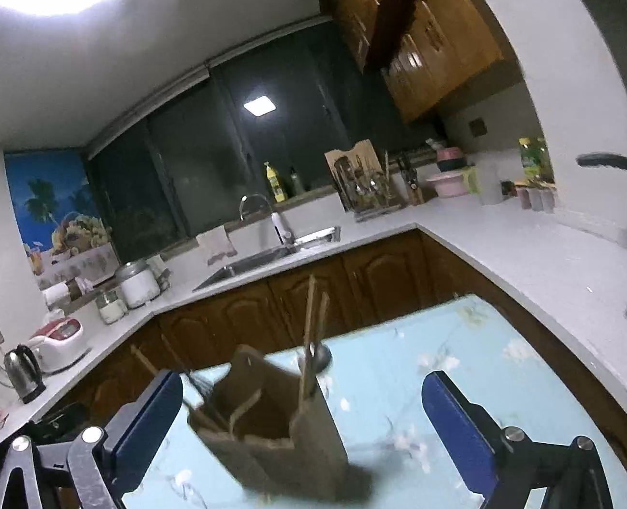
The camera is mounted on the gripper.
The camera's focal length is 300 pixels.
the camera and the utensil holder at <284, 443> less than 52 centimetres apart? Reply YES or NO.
YES
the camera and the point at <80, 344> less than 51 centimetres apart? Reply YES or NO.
NO
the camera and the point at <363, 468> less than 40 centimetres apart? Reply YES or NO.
YES
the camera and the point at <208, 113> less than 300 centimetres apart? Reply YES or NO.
YES
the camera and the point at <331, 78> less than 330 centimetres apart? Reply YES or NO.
YES
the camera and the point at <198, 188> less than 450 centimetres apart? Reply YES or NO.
YES
